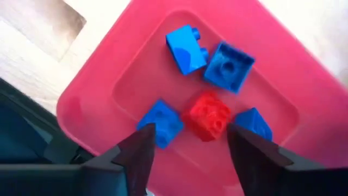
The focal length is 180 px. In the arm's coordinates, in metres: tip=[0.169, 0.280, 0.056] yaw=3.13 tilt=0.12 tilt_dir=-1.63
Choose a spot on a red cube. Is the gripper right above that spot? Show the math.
Red cube: pixel (209, 118)
Spot straight below the gripper: (187, 110)
Error right in the picture ≈ 0.018 m
Error up in the picture ≈ -0.006 m
Picture right, in the arm's axes = (cos(yaw), sin(yaw)) = (cos(3.13), sin(3.13)) = (-1.000, 0.012)
Picture up, in the arm's axes = (-sin(yaw), cos(yaw)) = (-0.012, -1.000)
Move = error right · picture right + error up · picture up = 0.018 · (-1.000, 0.012) + (-0.006) · (-0.012, -1.000) = (-0.018, 0.006) m
Target = tip + move = (0.169, 0.280) + (-0.018, 0.006) = (0.151, 0.286) m
Length of the move = √((-0.018)² + 0.006²) = 0.019 m
Lined up (within 0.02 m)? 0.019 < 0.02, so yes
